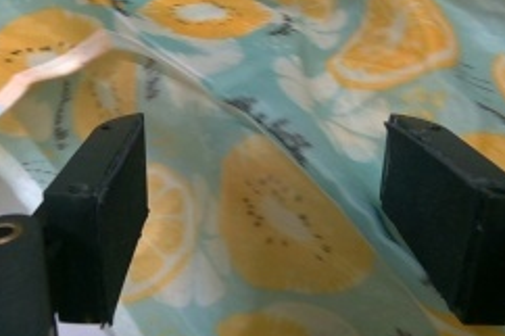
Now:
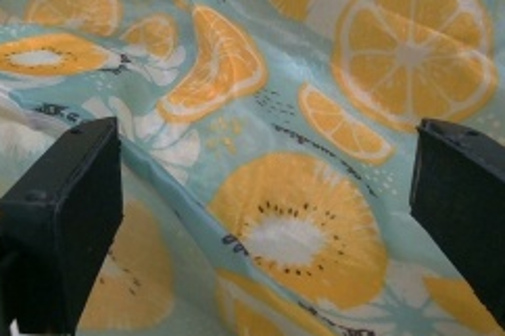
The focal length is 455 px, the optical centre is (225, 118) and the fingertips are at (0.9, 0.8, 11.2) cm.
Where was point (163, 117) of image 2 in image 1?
[339, 82]
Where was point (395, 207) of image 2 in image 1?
out of view
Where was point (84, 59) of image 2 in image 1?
[249, 15]
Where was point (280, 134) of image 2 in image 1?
[485, 113]
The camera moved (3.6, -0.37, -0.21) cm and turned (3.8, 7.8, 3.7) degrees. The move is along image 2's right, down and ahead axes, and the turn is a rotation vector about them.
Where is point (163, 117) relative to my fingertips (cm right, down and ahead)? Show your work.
In image 1: (339, 82)
Lens distortion: small
Without the rotation = (339, 82) rotated by (-3.8, -7.8, -3.7) degrees = (273, 108)
Disparity in x = 273 - 163 = 110 px
Pixels from centre = 273 - 225 = 48 px
Depth = (focal length · move right - pixels from centre · move ahead) / disparity = (455 · 3.6 - 48 · (-0.21)) / 110 = (1638 - (-10.08)) / 110 = 1648.08 / 110 = 15.0 cm
Right of the camera = (x - centre x) · depth / focal length = (163 - 225) · 15.0 / 455 = -2.0 cm
Down from the camera = (y - centre y) · depth / focal length = (117 - 118) · 15.0 / 455 = 0.0 cm
From the fingertips = (right, down, depth) - fingertips = (-2.0, 0.0, 15.0) - (0.9, 0.8, 11.2) = (-2.9, -0.8, 3.8) cm
Is that point where the fingertips would close? no
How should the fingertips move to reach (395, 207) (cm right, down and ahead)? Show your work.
In image 1: out of view, so can't triangulate
Depth ≈ 11.7 cm
Right of the camera = (x - centre x) · depth / focal length = (395 - 225) · 11.7 / 455 = 4.4 cm
Down from the camera = (y - centre y) · depth / focal length = (207 - 118) · 11.7 / 455 = 2.3 cm
From the fingertips = (right, down, depth) - fingertips = (4.4, 2.3, 11.7) - (0.9, 0.8, 11.2) = (3.5, 1.5, 0.5) cm
Is that point where the fingertips would close? maybe
